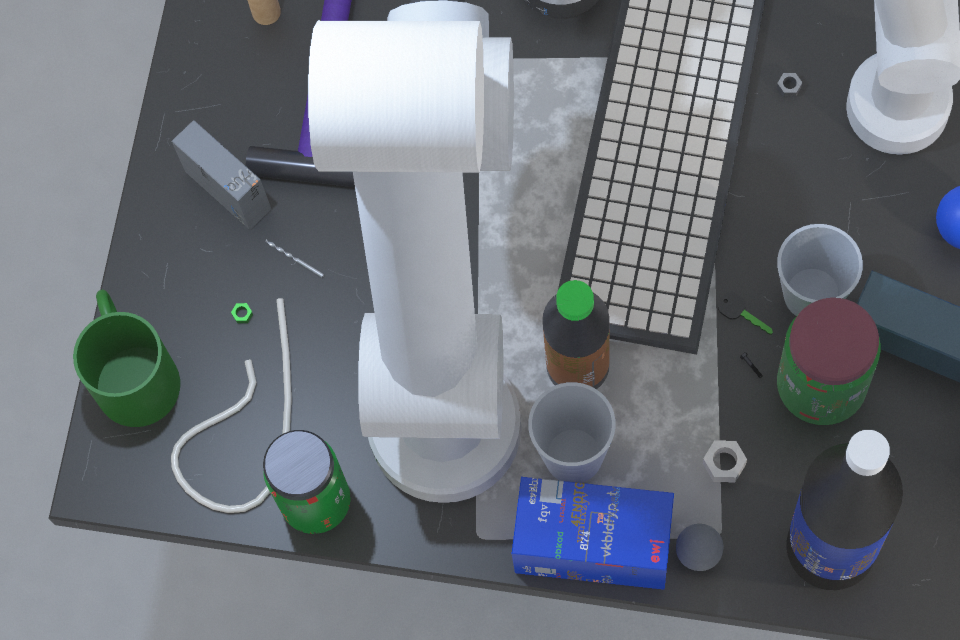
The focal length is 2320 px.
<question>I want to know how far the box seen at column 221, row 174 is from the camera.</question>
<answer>2.03 m.</answer>
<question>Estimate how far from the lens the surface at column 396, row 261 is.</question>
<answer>1.66 m.</answer>
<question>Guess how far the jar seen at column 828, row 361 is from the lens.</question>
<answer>1.89 m.</answer>
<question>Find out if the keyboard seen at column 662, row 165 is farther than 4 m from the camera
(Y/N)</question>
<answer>N.</answer>
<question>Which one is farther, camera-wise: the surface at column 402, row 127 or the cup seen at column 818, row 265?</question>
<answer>The cup seen at column 818, row 265.</answer>
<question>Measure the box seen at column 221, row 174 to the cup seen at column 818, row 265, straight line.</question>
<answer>0.53 m.</answer>
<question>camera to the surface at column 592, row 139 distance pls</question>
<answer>2.08 m.</answer>
